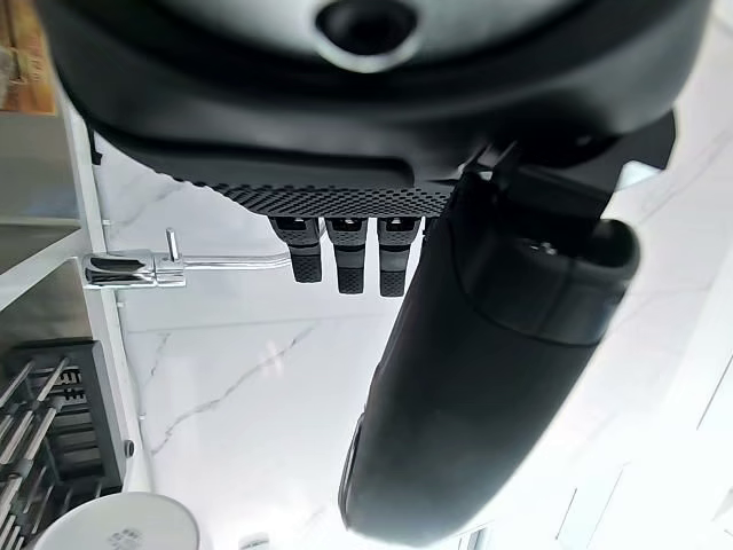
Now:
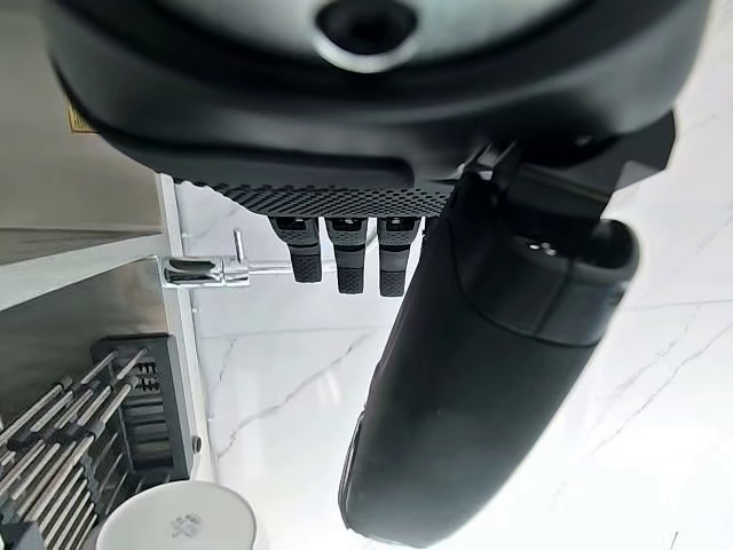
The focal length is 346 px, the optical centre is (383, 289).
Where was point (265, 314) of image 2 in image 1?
[202, 308]
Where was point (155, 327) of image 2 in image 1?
[75, 328]
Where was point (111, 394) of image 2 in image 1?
[34, 421]
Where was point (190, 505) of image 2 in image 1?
[127, 519]
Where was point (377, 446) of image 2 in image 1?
on the gripper
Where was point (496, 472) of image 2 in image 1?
on the gripper
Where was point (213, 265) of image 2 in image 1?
[142, 264]
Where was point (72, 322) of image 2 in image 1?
out of view
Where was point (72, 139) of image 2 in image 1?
out of view
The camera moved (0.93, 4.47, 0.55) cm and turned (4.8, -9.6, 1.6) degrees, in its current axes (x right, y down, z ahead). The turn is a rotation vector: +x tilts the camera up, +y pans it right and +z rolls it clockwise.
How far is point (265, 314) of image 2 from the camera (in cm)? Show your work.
In image 1: (202, 308)
Lens distortion: small
Corrected for the turn = (202, 308) rotated by (-4.8, 9.6, -1.6) degrees = (270, 339)
Disparity in y = 339 - 314 = 25 px
Pixels from centre = 339 - 289 = 50 px
Depth = (focal length * move down - pixels from centre * move ahead) / disparity = (346 * 4.47 - 50 * 0.55) / 25 = (1546.62 - 27.5) / 25 = 1519.12 / 25 = 60.8 cm
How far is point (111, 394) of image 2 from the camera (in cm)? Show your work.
In image 1: (34, 421)
Lens distortion: small
Corrected for the turn = (34, 421) rotated by (-4.8, 9.6, -1.6) degrees = (129, 443)
Disparity in y = 443 - 394 = 49 px
Pixels from centre = 443 - 289 = 154 px
Depth = (focal length * move down - pixels from centre * move ahead) / disparity = (346 * 4.47 - 154 * 0.55) / 49 = (1546.62 - 84.7) / 49 = 1461.92 / 49 = 29.8 cm
